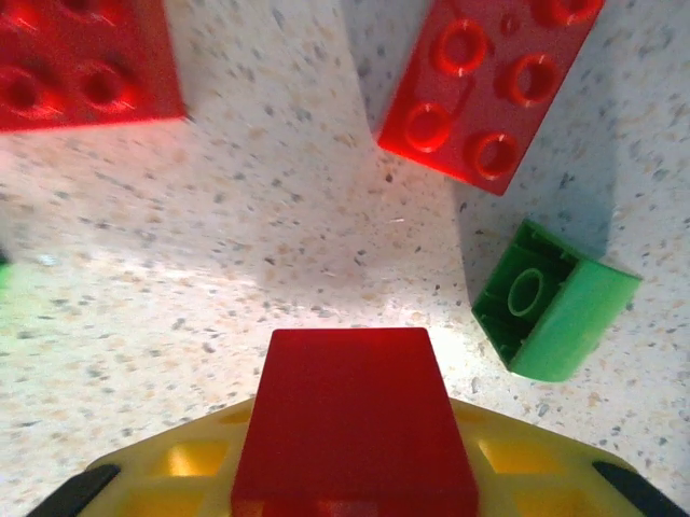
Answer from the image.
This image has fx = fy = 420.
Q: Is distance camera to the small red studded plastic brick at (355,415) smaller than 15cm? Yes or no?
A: Yes.
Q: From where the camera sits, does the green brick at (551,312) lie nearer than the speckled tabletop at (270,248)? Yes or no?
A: Yes.
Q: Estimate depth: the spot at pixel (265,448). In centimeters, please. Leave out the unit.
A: 6.2
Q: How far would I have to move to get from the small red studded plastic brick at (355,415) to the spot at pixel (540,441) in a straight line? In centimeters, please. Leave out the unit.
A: 3.1
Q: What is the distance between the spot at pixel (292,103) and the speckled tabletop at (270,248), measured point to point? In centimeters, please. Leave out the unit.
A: 3.9
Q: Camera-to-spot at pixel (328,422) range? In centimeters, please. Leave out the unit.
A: 6.6
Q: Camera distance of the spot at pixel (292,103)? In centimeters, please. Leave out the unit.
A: 10.6
